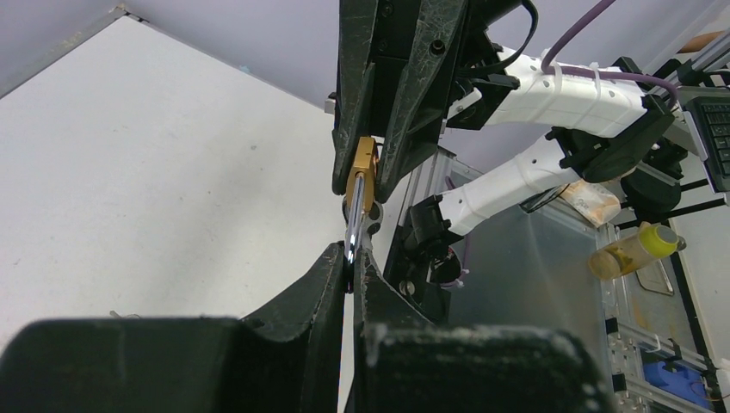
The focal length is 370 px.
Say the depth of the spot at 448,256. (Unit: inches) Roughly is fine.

29

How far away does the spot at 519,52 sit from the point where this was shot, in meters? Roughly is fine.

0.34

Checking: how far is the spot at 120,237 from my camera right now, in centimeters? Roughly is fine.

56

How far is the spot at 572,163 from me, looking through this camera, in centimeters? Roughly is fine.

47

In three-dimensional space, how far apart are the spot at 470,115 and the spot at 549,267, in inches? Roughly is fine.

25

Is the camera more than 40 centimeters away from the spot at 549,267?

yes

